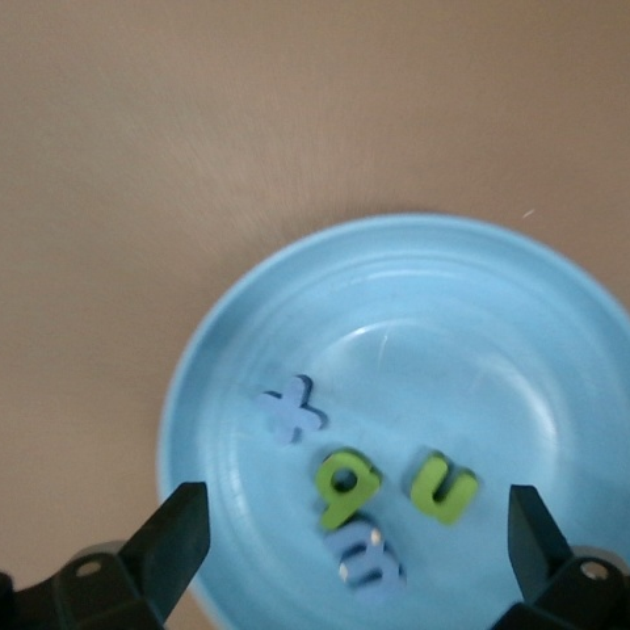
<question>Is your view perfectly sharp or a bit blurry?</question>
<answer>A bit blurry.</answer>
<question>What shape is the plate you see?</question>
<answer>The plate is round.</answer>
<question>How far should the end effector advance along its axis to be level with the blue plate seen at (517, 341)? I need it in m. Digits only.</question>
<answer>0.043</answer>
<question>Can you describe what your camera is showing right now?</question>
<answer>I see a blue plate on a plain brown surface with a few small green and blue letter-shaped pieces on it, and dark gripper fingers at the bottom corners.</answer>
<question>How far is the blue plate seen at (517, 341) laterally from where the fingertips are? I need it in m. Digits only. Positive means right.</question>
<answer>+0.061</answer>
